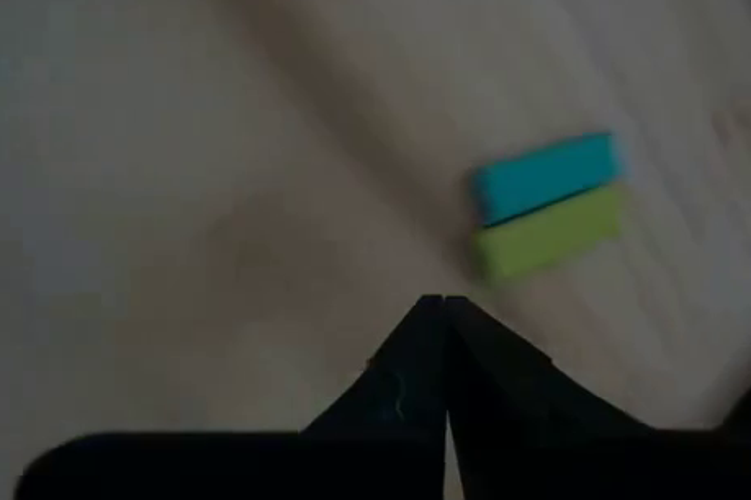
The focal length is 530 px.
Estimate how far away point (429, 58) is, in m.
0.239
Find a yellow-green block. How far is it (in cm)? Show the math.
Position in the image: (550, 234)
Opposite edges: (545, 209), (562, 256)
Apparent size = √((562 - 545)² + (256 - 209)²) = 50 px
True size ≈ 2.4 cm
Depth = focal length · true size / apparent size = 530 · 2.4 / 50 = 25.4 cm
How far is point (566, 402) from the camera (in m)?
0.062
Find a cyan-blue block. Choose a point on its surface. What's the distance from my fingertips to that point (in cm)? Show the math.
Where the fingertips would meet: pixel (445, 315), depth ≈ 10.9 cm
Cyan-blue block: pixel (532, 180), depth ≈ 24.2 cm
Ahead = object depth - fingertip depth = 24.2 - 10.9 = 13.3 cm
Right of the fingertips ≈ 5.3 cm
Down from the fingertips ≈ -3.9 cm
Distance = √(ahead² + right² + down²) = √(13.3² + 5.3² + (-3.9)²) = 14.8 cm
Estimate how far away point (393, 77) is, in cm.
23.3
